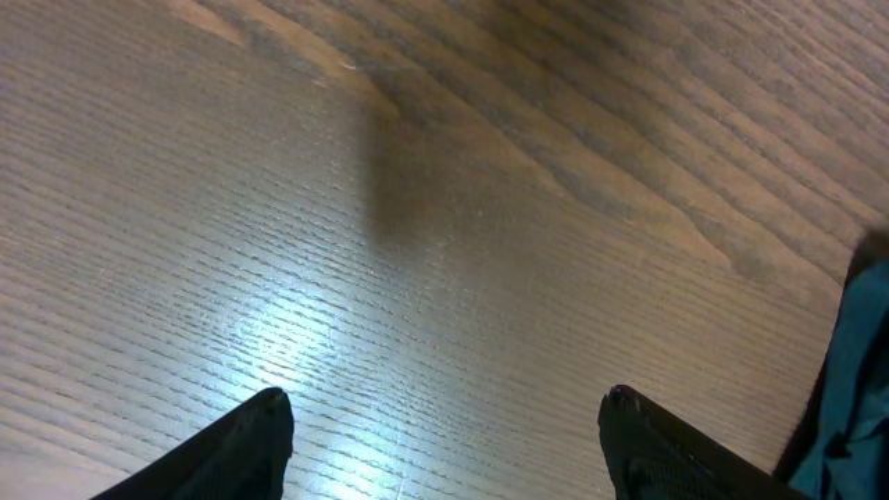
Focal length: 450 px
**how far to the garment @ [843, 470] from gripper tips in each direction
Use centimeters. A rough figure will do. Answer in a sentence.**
Along the gripper's own axes, the garment is offset from the fingertips by 20 cm right, 13 cm down and 9 cm forward.

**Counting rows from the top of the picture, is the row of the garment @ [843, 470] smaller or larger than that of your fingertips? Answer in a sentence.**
The row number is larger for the garment @ [843, 470].

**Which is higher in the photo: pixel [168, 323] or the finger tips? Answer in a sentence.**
In the photo, pixel [168, 323] appears higher than the finger tips.

